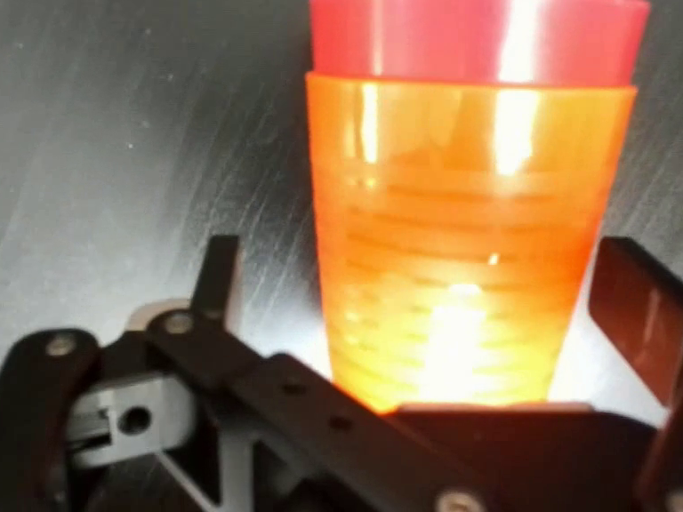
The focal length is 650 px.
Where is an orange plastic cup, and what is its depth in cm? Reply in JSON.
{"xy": [462, 168], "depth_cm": 12.8}
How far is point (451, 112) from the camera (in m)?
0.125
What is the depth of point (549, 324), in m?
0.146
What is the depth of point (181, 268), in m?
0.200
